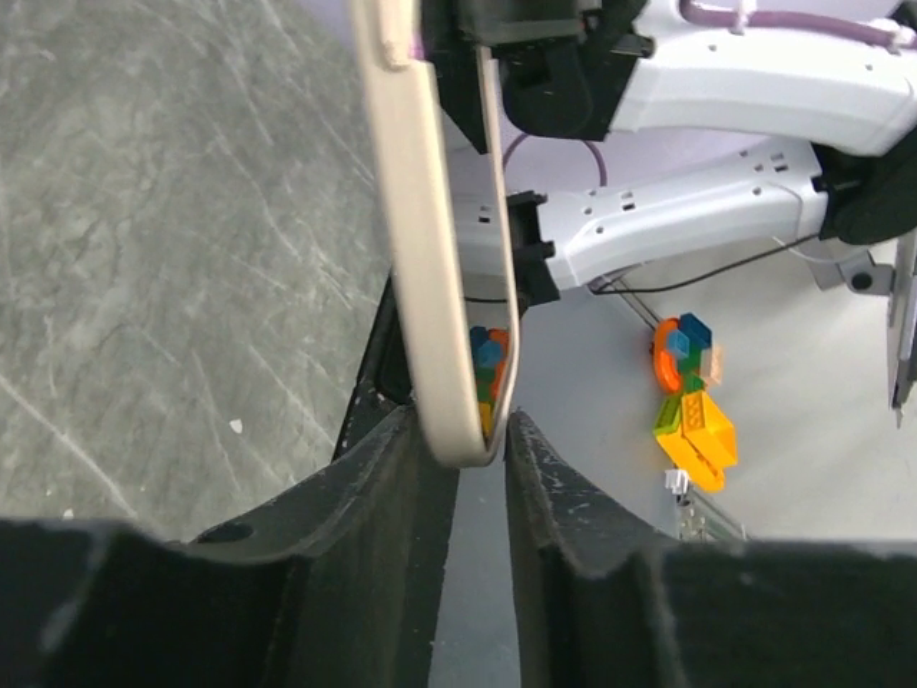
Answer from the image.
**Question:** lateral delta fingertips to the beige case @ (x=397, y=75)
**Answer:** Left 0.9 cm.

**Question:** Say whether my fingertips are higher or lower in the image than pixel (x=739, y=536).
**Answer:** Higher.

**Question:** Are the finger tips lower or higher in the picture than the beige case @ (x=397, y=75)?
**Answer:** Lower.

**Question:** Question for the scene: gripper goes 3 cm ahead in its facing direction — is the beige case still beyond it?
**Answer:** No.

